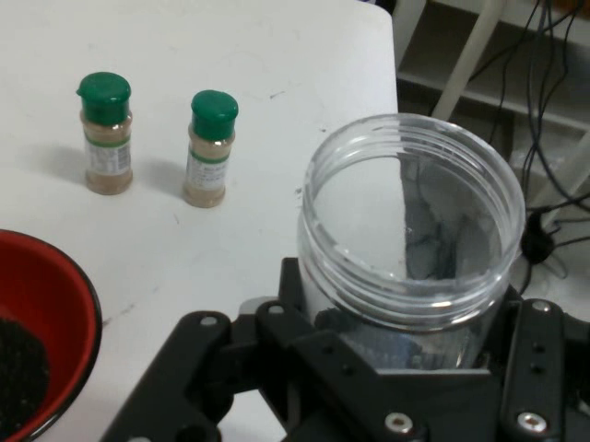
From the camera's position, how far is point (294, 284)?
6.66 inches

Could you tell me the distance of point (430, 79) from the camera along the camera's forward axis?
1.27 metres

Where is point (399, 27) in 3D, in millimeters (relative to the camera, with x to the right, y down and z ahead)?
(223, -416, 1206)

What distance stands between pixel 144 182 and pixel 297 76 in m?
0.24

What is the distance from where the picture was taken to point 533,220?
0.70 m

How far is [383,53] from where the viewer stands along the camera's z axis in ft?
2.35

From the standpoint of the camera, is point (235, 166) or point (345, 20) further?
point (345, 20)

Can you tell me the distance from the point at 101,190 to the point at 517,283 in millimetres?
1062

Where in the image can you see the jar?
(412,229)

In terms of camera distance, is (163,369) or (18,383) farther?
(18,383)

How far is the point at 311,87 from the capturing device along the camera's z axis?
0.64m

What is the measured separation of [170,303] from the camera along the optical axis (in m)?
0.42

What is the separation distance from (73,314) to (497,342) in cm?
27.8

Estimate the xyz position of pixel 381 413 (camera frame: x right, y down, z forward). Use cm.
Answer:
(1.5, 3.3, 9.6)

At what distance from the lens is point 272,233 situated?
0.49 m

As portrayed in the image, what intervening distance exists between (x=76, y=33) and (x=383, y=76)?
0.35 m

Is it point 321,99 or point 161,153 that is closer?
point 161,153

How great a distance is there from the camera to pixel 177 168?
0.51 meters
